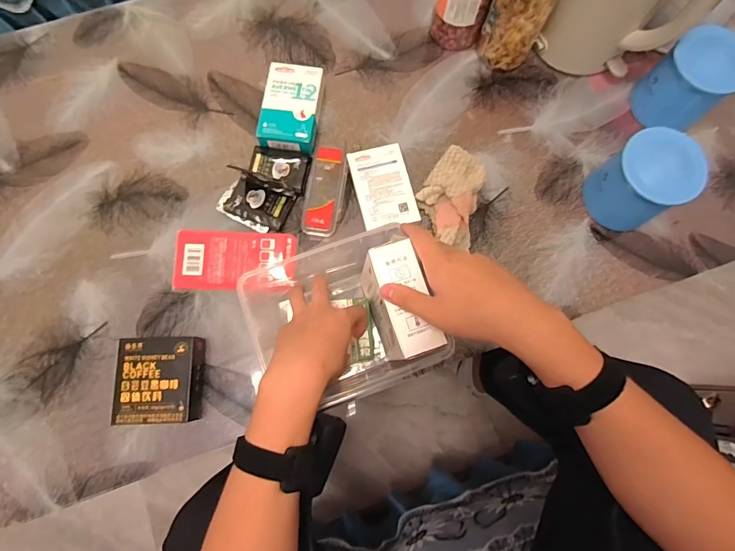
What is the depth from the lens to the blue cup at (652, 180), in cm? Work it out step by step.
Edge pixels: (584, 207), (701, 148)
Actual size across the line of sight ≈ 17.4 cm
Apparent size = √((701 - 584)² + (207 - 148)²) = 131 px
Focal length ≈ 410 px
Depth = focal length · actual size / apparent size = 410 · 17.4 / 131 = 54.5 cm
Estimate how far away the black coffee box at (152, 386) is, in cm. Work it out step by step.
Edge pixels: (114, 381), (203, 381)
Actual size across the line of sight ≈ 10.9 cm
Apparent size = 203 - 114 = 89 px
Depth = focal length · actual size / apparent size = 410 · 10.9 / 89 = 50.2 cm
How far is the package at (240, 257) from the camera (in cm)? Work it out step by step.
Edge pixels: (174, 254), (295, 254)
Actual size across the line of sight ≈ 16.2 cm
Apparent size = 295 - 174 = 121 px
Depth = focal length · actual size / apparent size = 410 · 16.2 / 121 = 54.9 cm
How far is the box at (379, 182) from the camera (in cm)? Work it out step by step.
Edge pixels: (372, 148), (393, 223)
Actual size across the line of sight ≈ 11.0 cm
Apparent size = √((393 - 372)² + (223 - 148)²) = 78 px
Depth = focal length · actual size / apparent size = 410 · 11.0 / 78 = 57.8 cm
